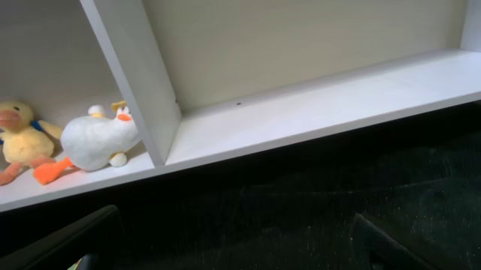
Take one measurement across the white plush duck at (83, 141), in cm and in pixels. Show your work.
Actual size ≈ 7.5 cm
Edge pixels: (77, 117), (90, 170)
Size in pixels = sqrt((90 - 77)^2 + (170 - 117)^2) = 55 px
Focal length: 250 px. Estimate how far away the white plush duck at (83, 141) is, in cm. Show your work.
Distance = focal length * actual size / size in pixels = 250 * 7.5 / 55 = 34.1 cm
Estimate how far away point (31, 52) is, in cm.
39.5
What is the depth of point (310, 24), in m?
0.443
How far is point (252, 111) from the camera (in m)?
0.413
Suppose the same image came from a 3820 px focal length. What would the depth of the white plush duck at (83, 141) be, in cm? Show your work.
Distance = focal length * actual size / size in pixels = 3820 * 7.5 / 55 = 520.9 cm
